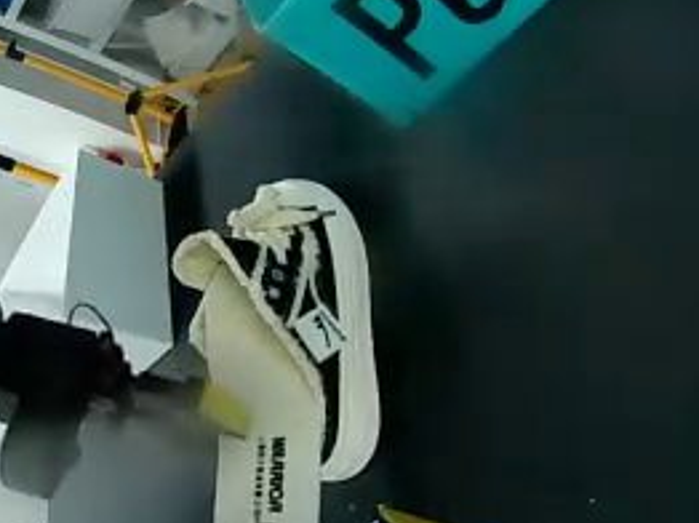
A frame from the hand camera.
**Question:** From the camera, how far is the point at 278,201? No need to be exact. Reply in plain English.
**Answer:** The depth at the point at 278,201 is 46 centimeters.

**Question:** Depth-wise, the point at 540,110 or the point at 572,478: which comes first? Reply in plain English.
**Answer:** Of the point at 540,110 and the point at 572,478, the camera is closer to the point at 572,478.

**Question:** Kindly provide the distance between the point at 561,292 and the point at 590,518. No need to be exact. Reply in plain English.
**Answer:** The point at 590,518 lies at a distance from the point at 561,292 of about 13 centimeters.

**Question:** So how far away from us is the point at 124,414 in this picture? No need to be exact. Reply in plain English.
**Answer:** Along the camera's viewing axis, the point at 124,414 is 34 centimeters out.

**Question:** If I'm looking through this camera, how far away is the point at 590,518? No need to be exact. Reply in plain English.
**Answer:** The point at 590,518 lies at roughly 26 centimeters from the camera.

**Question:** What's the straight distance from the point at 278,201 over to the point at 17,94? No need to be exact. Reply in plain English.
**Answer:** The point at 17,94 lies at a distance from the point at 278,201 of about 214 centimeters.

**Question:** distance from camera to the point at 561,292? No need to be exact. Reply in plain English.
**Answer:** The range from the camera to the point at 561,292 is 33 centimeters.

**Question:** Can you tell how far the point at 17,94 is from the camera? No need to be exact. Reply in plain English.
**Answer:** Measured from the camera, the point at 17,94 is 201 centimeters away.

